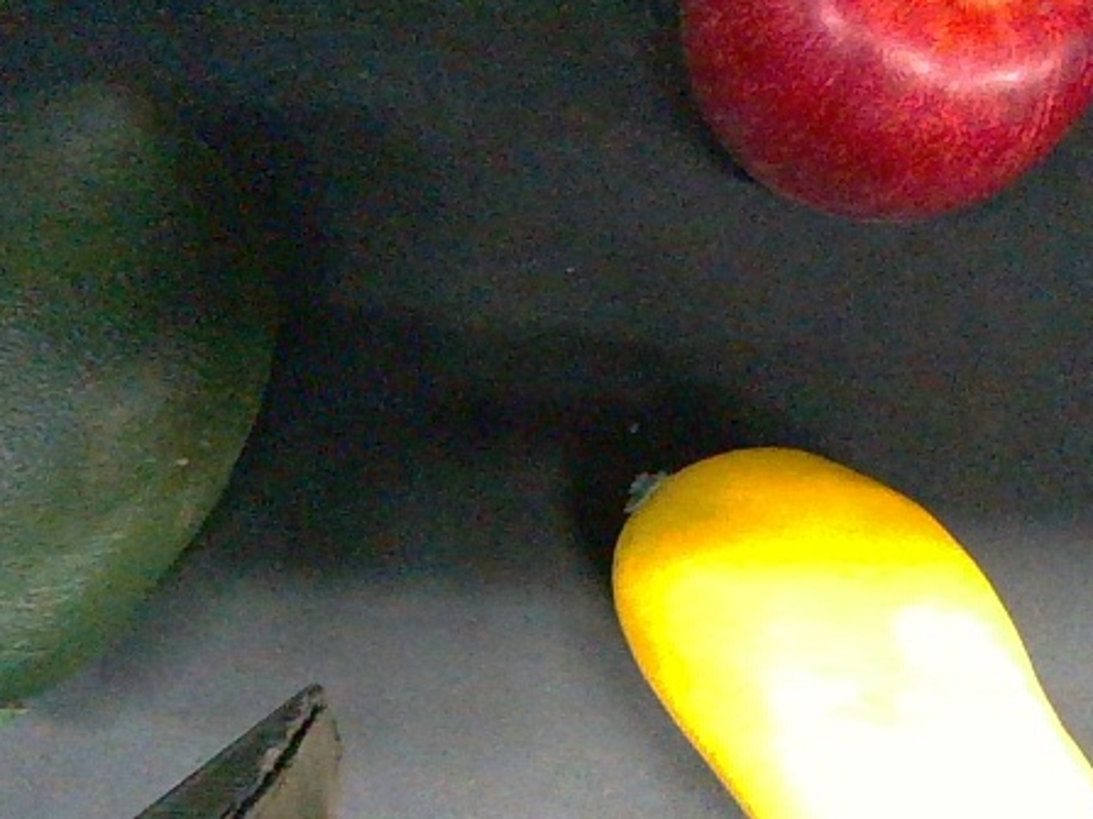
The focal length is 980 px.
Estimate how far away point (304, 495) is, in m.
0.184
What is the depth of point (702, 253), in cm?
20.5
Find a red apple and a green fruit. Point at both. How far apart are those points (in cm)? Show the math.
Red apple: at (893, 52), depth ≈ 15.1 cm
Green fruit: at (67, 304), depth ≈ 13.1 cm
Difference in the image plane ≈ 12.5 cm
Depth difference = 15.1 - 13.1 = 2.0 cm
Straight-line distance = √(difference in the image plane² + depth difference²) = √(12.5² + 2.0²) = 12.7 cm
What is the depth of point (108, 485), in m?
0.133
